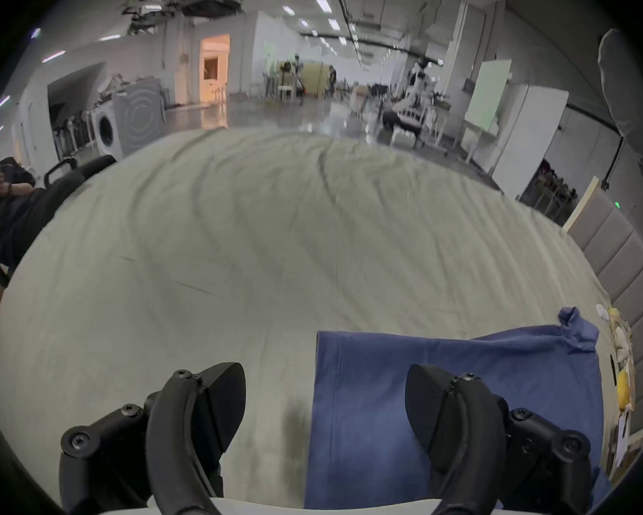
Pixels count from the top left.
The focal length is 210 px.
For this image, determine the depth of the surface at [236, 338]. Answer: The surface at [236, 338] sits about 16.1 cm away.
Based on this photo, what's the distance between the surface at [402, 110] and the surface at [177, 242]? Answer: They're about 404.2 cm apart.
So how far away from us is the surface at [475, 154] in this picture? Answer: I'd estimate 294.9 cm.
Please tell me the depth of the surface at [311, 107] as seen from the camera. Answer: About 414.4 cm from the camera.
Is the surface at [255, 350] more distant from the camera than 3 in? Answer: yes
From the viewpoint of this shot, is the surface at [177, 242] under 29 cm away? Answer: yes
